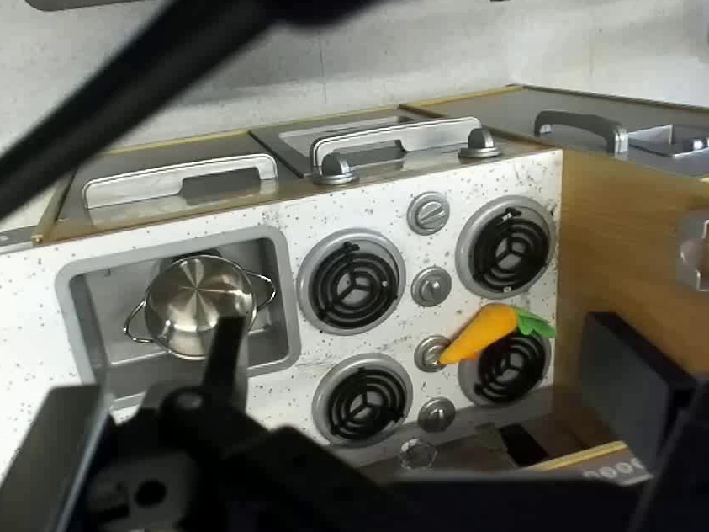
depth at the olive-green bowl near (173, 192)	no olive-green bowl in view
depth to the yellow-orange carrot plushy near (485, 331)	0.816 metres
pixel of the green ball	can't see any green ball
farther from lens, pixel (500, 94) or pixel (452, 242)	pixel (500, 94)
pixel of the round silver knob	(426, 352)
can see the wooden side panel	true
